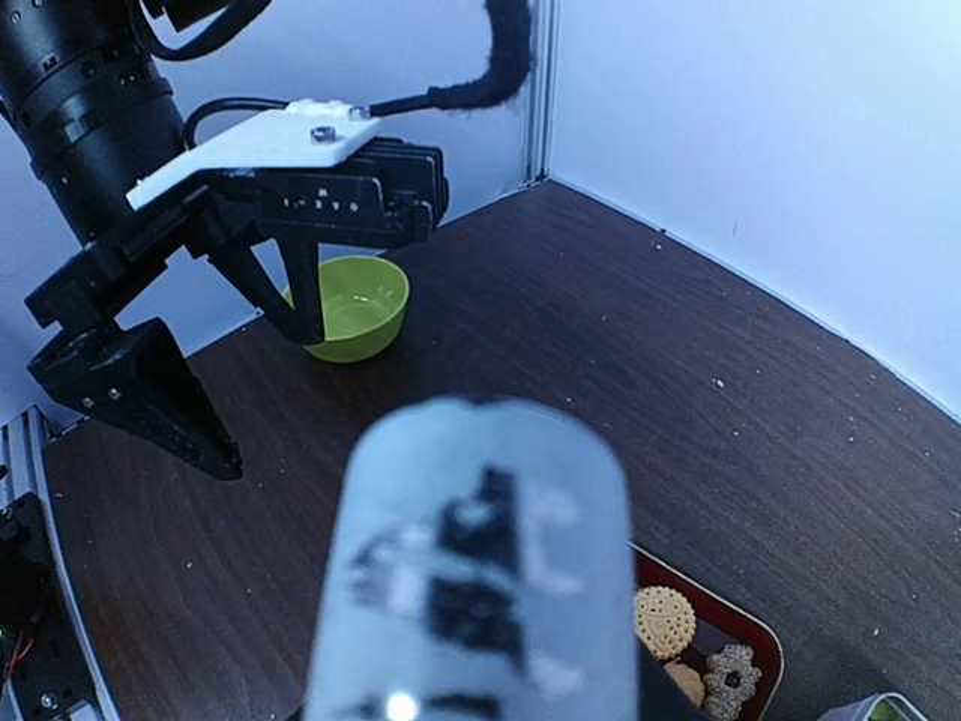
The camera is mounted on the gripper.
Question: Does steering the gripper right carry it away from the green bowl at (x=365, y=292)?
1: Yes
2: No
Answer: 1: Yes

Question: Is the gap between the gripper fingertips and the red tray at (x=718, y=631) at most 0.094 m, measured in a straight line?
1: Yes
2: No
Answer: 1: Yes

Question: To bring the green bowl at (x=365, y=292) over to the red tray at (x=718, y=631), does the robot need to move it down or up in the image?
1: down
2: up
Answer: 1: down

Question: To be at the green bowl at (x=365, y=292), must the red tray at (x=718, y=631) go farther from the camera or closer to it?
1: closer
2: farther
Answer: 2: farther

